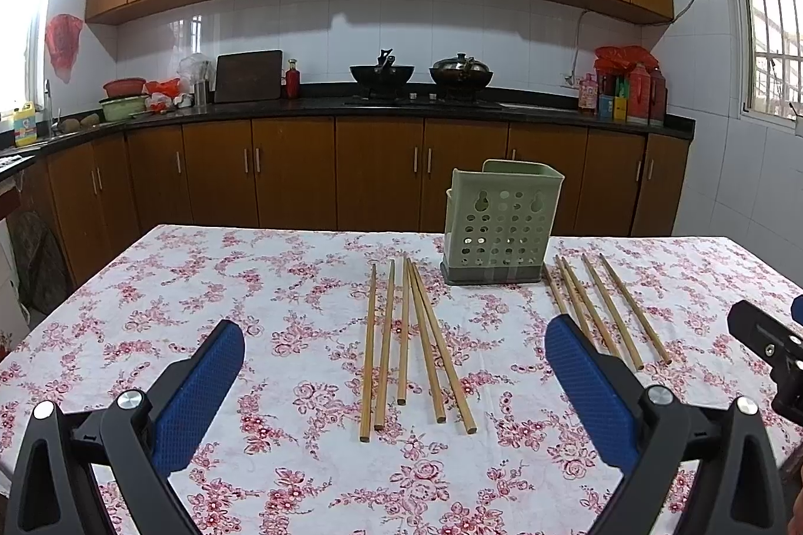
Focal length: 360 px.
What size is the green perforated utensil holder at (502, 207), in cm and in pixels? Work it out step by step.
True size ~ 15.5 cm
Edges: (497, 283), (508, 160)
Size in the image = sqrt((508 - 497)**2 + (283 - 160)**2) = 123 px
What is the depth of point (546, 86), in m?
1.979
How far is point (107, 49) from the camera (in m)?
1.699
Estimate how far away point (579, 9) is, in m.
1.802
